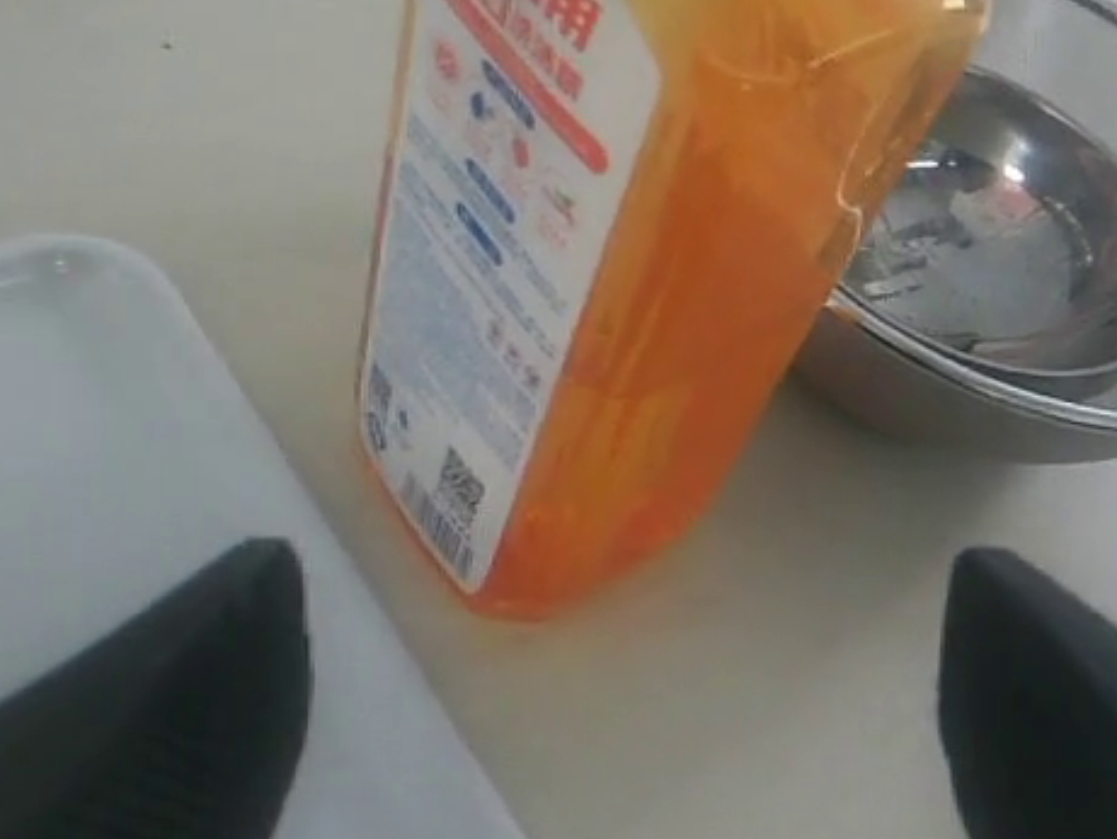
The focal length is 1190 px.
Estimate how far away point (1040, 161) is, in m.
0.415
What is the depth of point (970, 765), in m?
0.112
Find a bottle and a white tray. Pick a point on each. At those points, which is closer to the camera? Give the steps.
Bottle: pixel (682, 49), depth ≈ 17.9 cm
White tray: pixel (78, 454), depth ≈ 31.7 cm
Comparison: 17.9 < 31.7
Closer to the camera: bottle
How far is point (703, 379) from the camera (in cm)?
25.4
